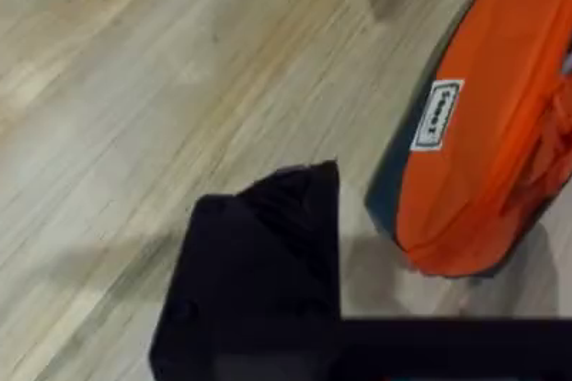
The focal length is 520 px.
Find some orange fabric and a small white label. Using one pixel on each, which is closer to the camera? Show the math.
Orange fabric: pixel (527, 119), depth ≈ 19.6 cm
Small white label: pixel (445, 89), depth ≈ 24.3 cm
Comparison: 19.6 < 24.3
Closer: orange fabric
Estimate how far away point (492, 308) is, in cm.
26.8
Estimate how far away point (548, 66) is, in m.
0.197
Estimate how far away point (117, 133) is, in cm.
26.5
